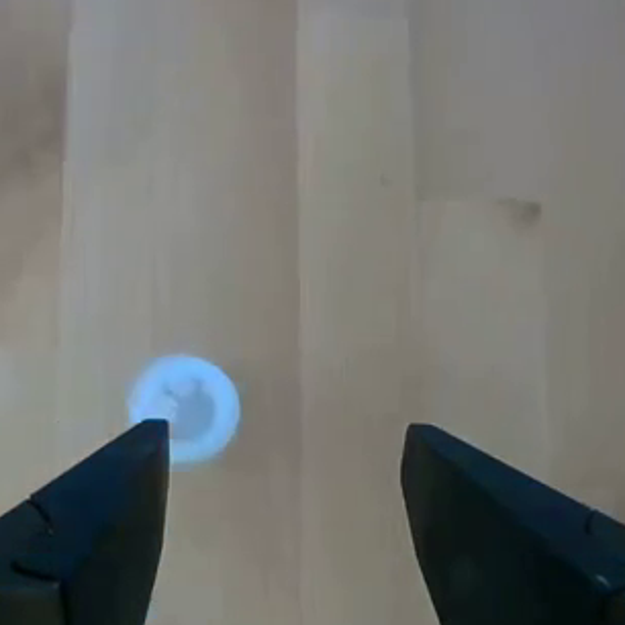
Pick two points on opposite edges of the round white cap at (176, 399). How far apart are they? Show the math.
Actual size ≈ 4.2 cm
Edge pixels: (143, 370), (227, 442)
Apparent size = sqrt((227 - 143)^2 + (442 - 370)^2) = 111 px
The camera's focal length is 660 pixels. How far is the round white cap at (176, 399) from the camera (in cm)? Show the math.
Distance from the camera = focal length * actual size / apparent size = 660 * 4.2 / 111 = 25.0 cm
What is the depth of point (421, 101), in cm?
26.6
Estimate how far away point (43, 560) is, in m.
0.06
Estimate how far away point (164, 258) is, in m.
0.26
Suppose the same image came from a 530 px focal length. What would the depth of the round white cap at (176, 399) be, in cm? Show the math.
Distance from the camera = focal length * actual size / apparent size = 530 * 4.2 / 111 = 20.1 cm
